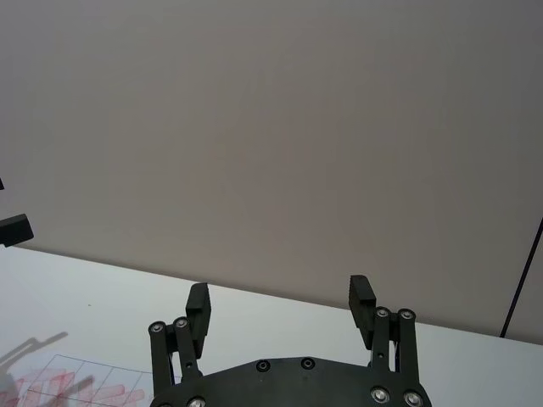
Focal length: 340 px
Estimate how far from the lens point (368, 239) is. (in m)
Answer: 0.382 meters, roughly.
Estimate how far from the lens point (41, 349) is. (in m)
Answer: 0.354 meters, roughly.
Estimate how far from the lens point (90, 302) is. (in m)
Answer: 0.412 meters, roughly.
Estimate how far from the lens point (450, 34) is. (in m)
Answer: 0.290 meters, roughly.
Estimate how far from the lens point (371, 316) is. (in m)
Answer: 0.145 meters, roughly.
